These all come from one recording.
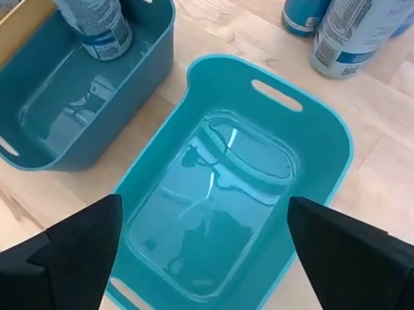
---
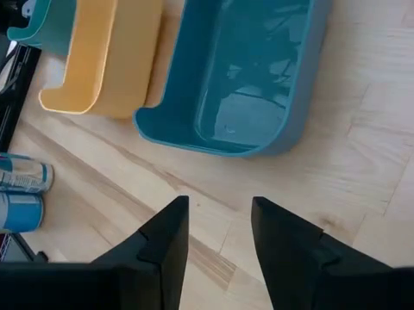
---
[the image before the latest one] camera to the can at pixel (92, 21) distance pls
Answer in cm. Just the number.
26.4

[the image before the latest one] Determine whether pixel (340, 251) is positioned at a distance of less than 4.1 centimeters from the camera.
no

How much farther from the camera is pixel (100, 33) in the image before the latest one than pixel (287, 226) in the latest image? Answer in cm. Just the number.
20.5

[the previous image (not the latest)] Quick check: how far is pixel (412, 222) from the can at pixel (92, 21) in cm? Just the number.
34.1

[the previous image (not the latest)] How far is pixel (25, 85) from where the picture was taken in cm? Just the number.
31.6

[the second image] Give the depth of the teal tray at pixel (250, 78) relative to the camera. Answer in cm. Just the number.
28.3

